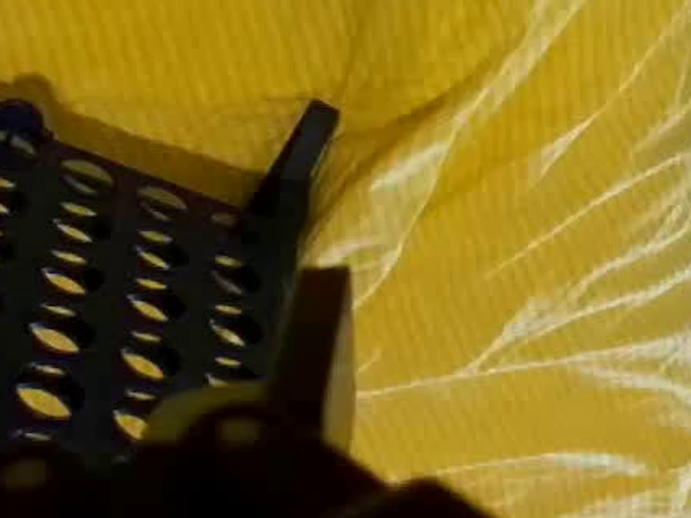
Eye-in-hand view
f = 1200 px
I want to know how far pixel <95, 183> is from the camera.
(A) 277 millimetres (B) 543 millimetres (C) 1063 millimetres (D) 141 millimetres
B
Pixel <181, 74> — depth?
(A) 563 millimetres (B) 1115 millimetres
A
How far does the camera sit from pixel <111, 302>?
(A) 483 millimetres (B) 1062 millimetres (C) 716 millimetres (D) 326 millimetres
A
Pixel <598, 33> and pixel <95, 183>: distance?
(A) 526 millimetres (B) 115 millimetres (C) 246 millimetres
C
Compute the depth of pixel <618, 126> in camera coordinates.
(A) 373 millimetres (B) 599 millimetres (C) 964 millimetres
B
